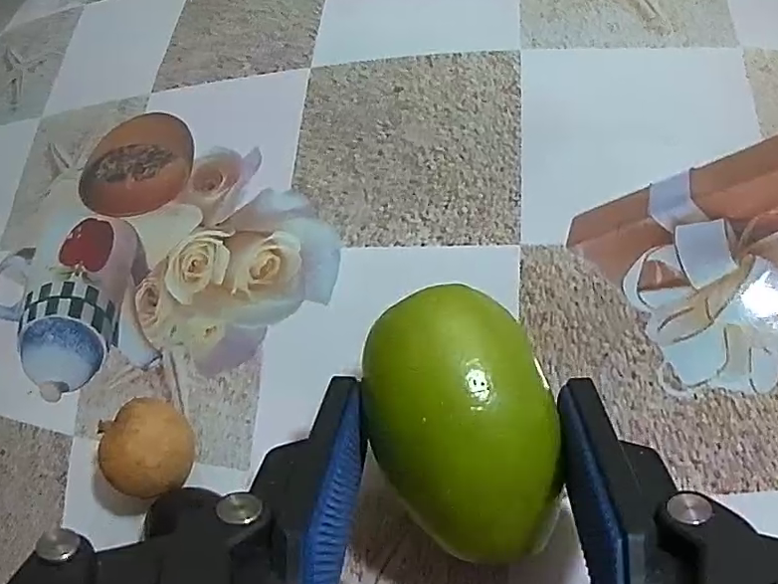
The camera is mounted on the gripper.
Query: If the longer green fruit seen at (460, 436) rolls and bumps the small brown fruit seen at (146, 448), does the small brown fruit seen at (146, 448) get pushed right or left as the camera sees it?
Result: left
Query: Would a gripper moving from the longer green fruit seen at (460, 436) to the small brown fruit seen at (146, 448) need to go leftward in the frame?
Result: yes
